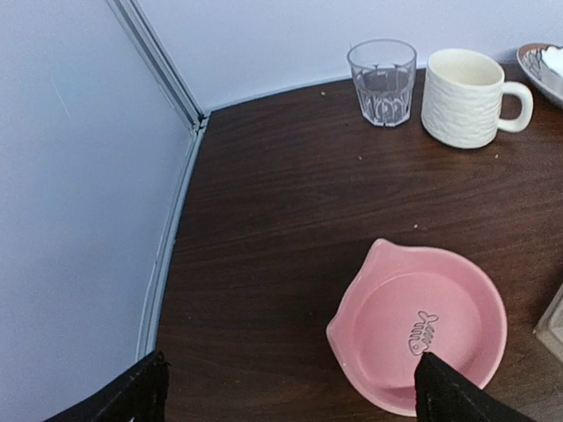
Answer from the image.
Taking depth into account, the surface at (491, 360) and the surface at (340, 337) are 11.2cm apart.
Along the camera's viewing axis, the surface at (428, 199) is 28.2cm out.
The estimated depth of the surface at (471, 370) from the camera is 16.8cm.
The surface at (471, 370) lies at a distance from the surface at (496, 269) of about 10.1cm.
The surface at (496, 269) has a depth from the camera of 22.2cm.
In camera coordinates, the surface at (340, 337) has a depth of 19.7cm.
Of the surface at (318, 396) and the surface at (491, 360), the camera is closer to the surface at (491, 360).
